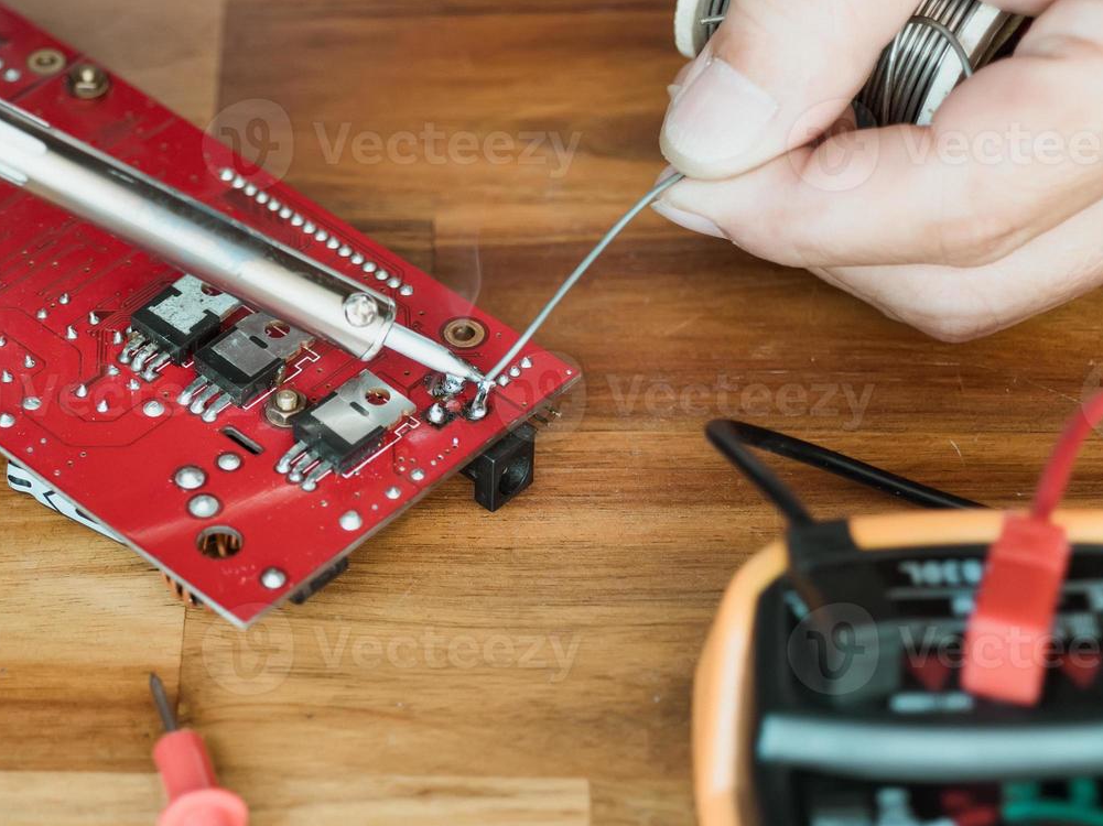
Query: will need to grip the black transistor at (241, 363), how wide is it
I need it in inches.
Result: about 0.4 inches
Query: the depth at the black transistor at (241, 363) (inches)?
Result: about 12.6 inches
